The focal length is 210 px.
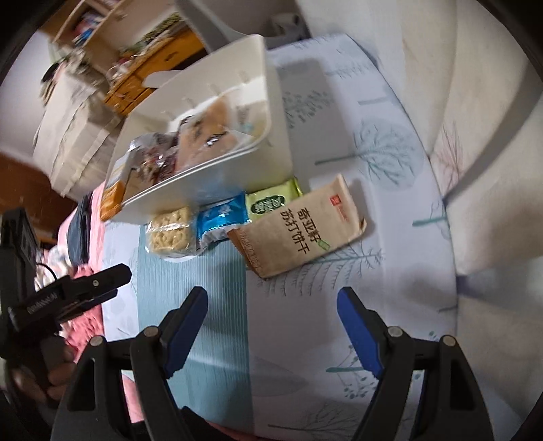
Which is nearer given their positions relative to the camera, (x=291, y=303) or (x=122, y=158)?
(x=291, y=303)

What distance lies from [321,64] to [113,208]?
0.387 meters

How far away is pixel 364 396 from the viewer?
0.492ft

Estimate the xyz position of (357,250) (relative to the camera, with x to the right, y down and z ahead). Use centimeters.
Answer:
(8.3, 1.7, 18.9)

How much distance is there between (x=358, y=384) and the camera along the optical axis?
157mm

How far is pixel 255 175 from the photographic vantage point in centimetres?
19.8

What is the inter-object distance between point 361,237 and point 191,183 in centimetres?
17.7

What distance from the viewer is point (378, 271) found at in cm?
17.7

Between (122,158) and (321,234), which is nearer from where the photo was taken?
(321,234)

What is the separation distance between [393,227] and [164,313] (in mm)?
321

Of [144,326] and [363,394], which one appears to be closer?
[363,394]

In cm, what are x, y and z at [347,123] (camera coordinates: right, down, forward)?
(9.3, -13.4, 21.8)

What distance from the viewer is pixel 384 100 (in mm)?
202

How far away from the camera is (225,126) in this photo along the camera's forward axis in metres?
0.183

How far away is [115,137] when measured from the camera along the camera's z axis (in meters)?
1.066

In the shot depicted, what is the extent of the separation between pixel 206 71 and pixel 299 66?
160 millimetres

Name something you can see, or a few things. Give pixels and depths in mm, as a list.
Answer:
- white bin [271, 112]: 157 mm
- blue packet [222, 217]: 229 mm
- tan cracker pack [299, 231]: 194 mm
- puffed rice cake [171, 232]: 252 mm
- small green packet [271, 200]: 217 mm

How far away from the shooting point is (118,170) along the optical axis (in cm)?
24.4
